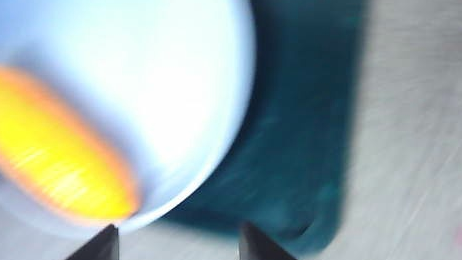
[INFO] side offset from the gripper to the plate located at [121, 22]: left 3.5 cm
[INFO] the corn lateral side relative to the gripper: left
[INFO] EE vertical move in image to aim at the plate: up
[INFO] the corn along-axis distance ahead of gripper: 12.6 cm
